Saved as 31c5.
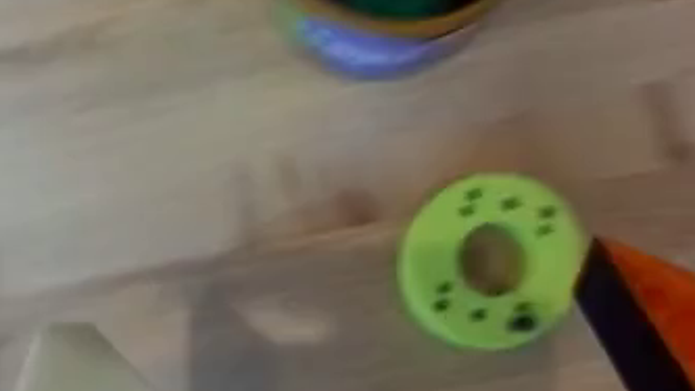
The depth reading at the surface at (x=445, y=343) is 41 cm.
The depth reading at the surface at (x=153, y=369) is 40 cm.
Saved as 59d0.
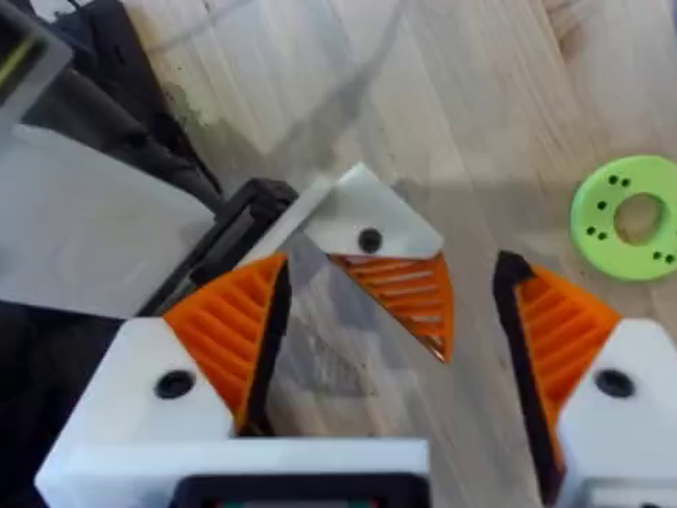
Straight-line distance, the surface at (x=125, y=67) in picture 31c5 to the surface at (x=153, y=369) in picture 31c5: 17 cm.
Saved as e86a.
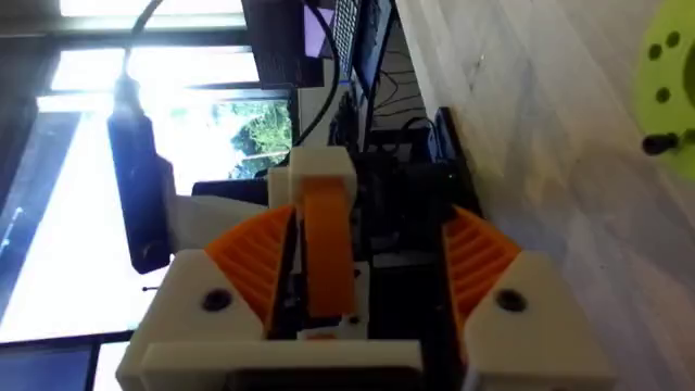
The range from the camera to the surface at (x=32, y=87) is 299 cm.
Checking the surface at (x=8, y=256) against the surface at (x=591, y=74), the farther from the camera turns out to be the surface at (x=8, y=256).
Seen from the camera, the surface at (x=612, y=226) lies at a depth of 22 cm.
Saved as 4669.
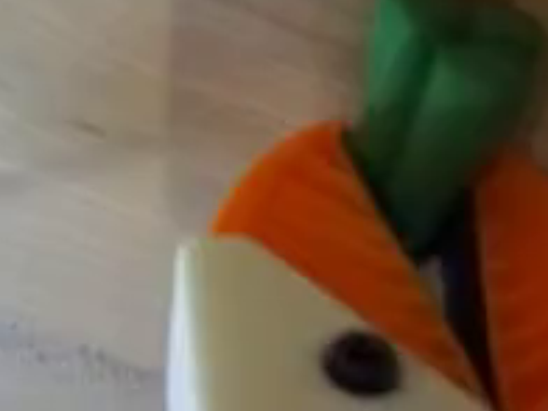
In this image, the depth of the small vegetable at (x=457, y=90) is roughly 18 cm.
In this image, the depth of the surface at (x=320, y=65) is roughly 19 cm.
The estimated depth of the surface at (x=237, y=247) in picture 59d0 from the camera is 21 cm.
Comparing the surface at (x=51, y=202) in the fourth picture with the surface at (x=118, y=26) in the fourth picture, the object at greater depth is the surface at (x=51, y=202) in the fourth picture.
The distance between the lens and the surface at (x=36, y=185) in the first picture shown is 41 cm.
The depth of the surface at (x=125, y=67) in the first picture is 42 cm.
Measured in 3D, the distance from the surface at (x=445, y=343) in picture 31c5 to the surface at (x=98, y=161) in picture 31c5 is 21 cm.
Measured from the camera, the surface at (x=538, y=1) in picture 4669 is 18 cm away.
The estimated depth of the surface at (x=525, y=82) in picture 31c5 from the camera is 44 cm.
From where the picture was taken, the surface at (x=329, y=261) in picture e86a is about 16 cm away.
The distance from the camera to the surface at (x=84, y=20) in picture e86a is 312 cm.
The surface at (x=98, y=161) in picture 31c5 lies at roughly 41 cm from the camera.
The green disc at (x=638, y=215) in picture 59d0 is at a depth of 36 cm.
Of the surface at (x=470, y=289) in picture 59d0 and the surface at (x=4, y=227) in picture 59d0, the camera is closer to the surface at (x=4, y=227) in picture 59d0.
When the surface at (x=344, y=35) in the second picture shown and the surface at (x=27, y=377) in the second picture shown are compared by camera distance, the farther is the surface at (x=27, y=377) in the second picture shown.
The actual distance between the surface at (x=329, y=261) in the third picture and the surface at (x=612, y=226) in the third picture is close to 17 cm.
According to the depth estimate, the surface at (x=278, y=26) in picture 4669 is 19 cm from the camera.
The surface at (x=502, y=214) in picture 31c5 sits 40 cm from the camera.
